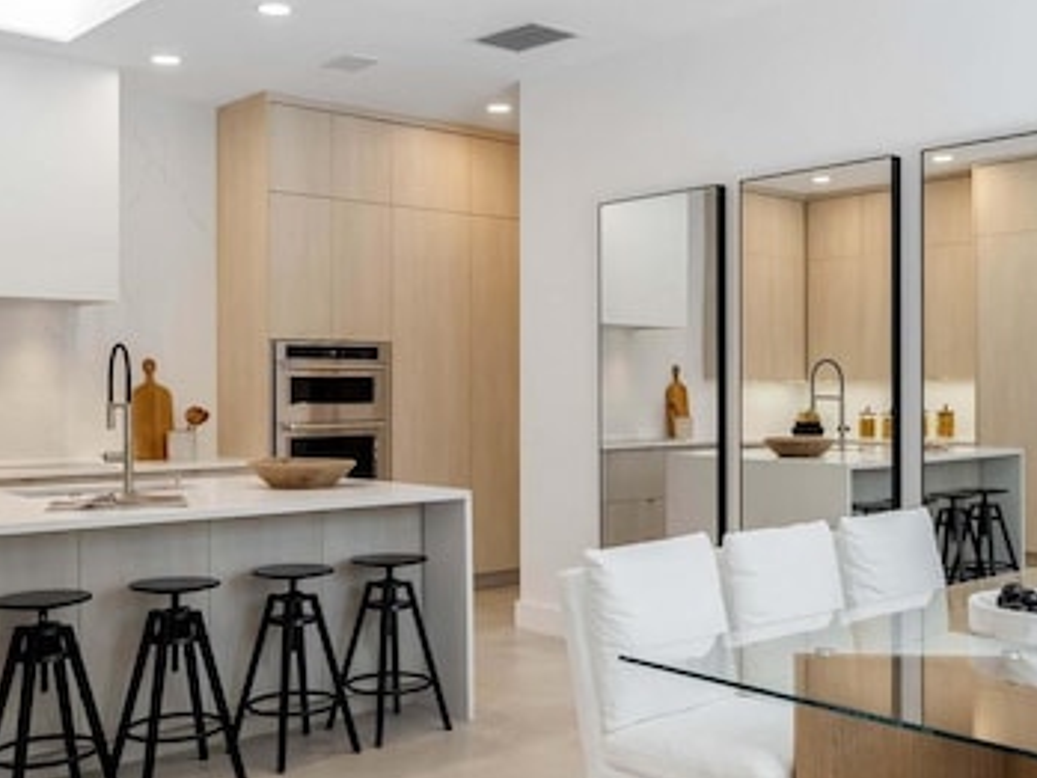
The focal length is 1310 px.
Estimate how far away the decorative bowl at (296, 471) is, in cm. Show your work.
Opposite edges: (253, 470), (352, 470)
True span ≈ 35.4 cm
Apparent span = 352 − 253 = 99 px
Distance = focal length × true span / apparent span = 1310 × 35.4 / 99 = 468.4 cm
